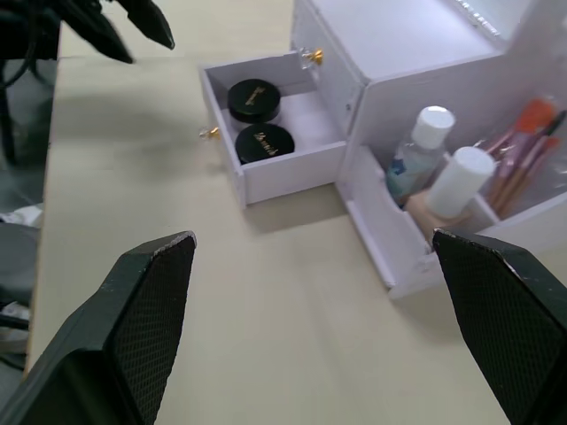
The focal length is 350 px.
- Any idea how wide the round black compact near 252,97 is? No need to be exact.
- 5 cm
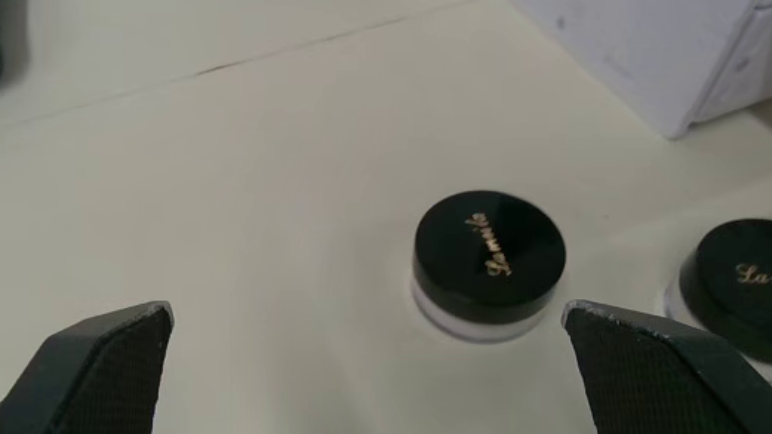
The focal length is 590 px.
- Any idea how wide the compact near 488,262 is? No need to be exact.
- 5 cm
